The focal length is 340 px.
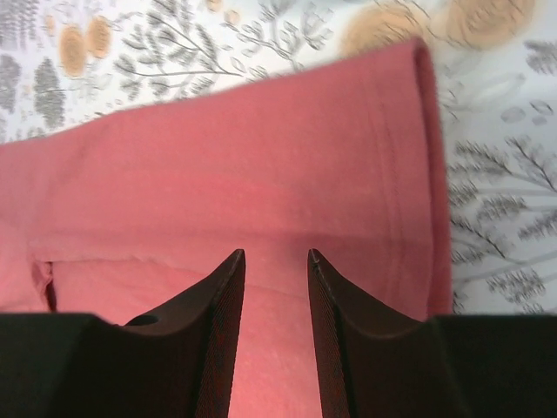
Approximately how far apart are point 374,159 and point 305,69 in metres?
0.058

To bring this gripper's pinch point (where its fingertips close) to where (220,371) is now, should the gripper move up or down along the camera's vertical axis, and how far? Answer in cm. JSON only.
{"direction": "down", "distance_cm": 2.2}

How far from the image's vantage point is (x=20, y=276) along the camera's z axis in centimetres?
40.3

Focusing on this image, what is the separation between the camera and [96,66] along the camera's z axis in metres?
0.269

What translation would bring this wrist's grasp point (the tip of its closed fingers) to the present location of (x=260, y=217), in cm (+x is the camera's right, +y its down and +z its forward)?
(-0.9, -1.7, 5.1)

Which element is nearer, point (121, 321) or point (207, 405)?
point (207, 405)

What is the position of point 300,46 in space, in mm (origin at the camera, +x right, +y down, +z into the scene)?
(11, -84, 171)

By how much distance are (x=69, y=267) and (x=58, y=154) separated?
0.116 m

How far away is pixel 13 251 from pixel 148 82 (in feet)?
1.019

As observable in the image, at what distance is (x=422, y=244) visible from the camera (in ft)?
0.495

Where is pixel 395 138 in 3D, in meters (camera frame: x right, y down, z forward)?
(0.051, -0.032, 0.149)

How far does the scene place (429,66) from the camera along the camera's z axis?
0.459 feet

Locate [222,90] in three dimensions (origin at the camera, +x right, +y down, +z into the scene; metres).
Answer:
(-0.034, -0.073, 0.203)

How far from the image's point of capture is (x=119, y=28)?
245 mm

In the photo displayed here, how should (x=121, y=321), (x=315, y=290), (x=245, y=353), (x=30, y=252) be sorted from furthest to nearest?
(x=30, y=252) > (x=121, y=321) > (x=245, y=353) > (x=315, y=290)

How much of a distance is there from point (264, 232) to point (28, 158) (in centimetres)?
29.8

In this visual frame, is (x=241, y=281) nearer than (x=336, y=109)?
Yes

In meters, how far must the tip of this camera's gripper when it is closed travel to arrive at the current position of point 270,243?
0.051

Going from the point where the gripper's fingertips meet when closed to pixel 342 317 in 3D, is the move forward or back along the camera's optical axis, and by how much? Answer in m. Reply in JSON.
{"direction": "back", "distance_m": 0.072}

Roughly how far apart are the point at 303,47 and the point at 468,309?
0.477 ft

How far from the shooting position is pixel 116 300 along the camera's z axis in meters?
0.307

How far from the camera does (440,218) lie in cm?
14.6

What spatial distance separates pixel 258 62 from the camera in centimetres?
18.6

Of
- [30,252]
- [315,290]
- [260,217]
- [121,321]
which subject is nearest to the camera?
[315,290]

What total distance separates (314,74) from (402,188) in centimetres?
7.0

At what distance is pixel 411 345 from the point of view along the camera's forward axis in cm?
4.0

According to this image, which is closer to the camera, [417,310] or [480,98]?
[480,98]
